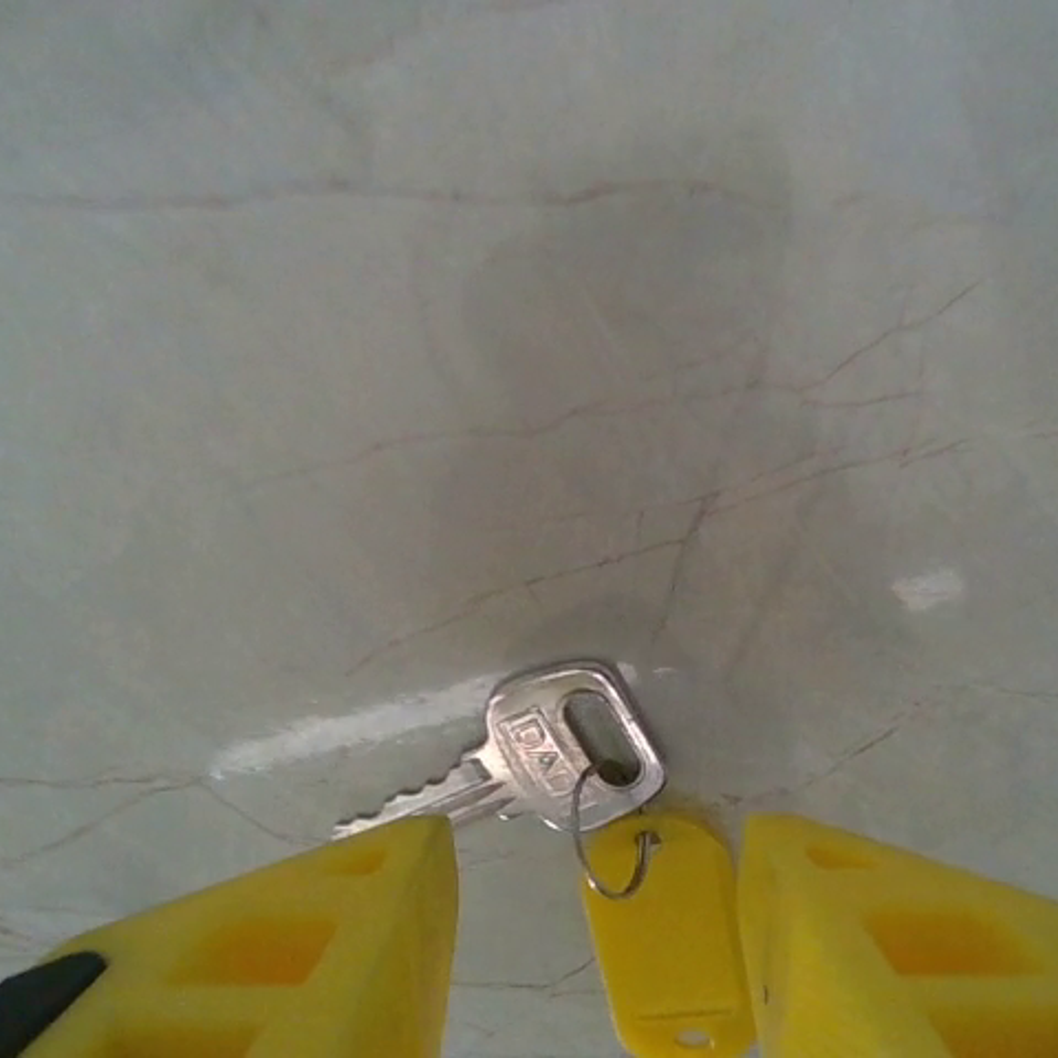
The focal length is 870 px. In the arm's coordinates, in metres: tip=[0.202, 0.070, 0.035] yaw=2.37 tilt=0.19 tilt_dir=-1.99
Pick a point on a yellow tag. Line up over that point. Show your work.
Yellow tag: at (666, 942)
Going straight down, the gripper lands at: (605, 735)
Gap right in the picture: about 0.009 m
Gap up in the picture: about -0.033 m
Picture right, in the arm's axes = (cos(yaw), sin(yaw)) = (cos(2.37), sin(2.37)) = (-0.717, 0.697)
Picture up, in the arm's axes = (-sin(yaw), cos(yaw)) = (-0.697, -0.717)
Move = gap right * picture right + gap up * picture up = 0.009 * (-0.717, 0.697) + (-0.033) * (-0.697, -0.717) = (0.017, 0.030) m
New position = tip + move = (0.202, 0.070) + (0.017, 0.030) = (0.219, 0.100) m
Distance to move = sqrt(0.017^2 + 0.030^2) = 0.034 m
Lined up to begin with (within 0.02 m)? 0.034 >= 0.02, so no
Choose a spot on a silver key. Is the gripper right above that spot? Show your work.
Silver key: at (525, 770)
Going straight down, the gripper lands at: (605, 735)
Gap right in the picture: about -0.011 m
Gap up in the picture: about -0.006 m
Picture right, in the arm's axes = (cos(yaw), sin(yaw)) = (cos(2.37), sin(2.37)) = (-0.717, 0.697)
Picture up, in the arm's axes = (-sin(yaw), cos(yaw)) = (-0.697, -0.717)
Move = gap right * picture right + gap up * picture up = -0.011 * (-0.717, 0.697) + (-0.006) * (-0.697, -0.717) = (0.012, -0.003) m
New position = tip + move = (0.202, 0.070) + (0.012, -0.003) = (0.214, 0.067) m
Distance to move = sqrt(0.012^2 + (-0.003)^2) = 0.012 m
Lined up (within 0.02 m)? 0.012 < 0.02, so yes
